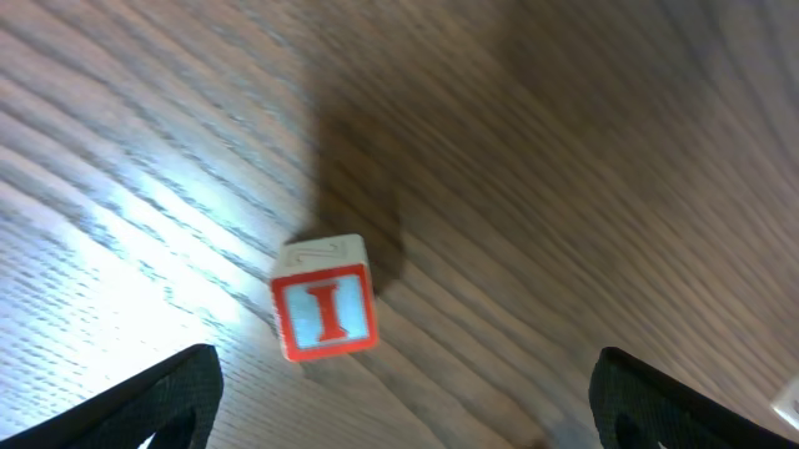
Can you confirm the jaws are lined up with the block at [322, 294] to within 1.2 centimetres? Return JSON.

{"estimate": false}

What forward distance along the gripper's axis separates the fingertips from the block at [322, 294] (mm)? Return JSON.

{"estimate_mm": 30}

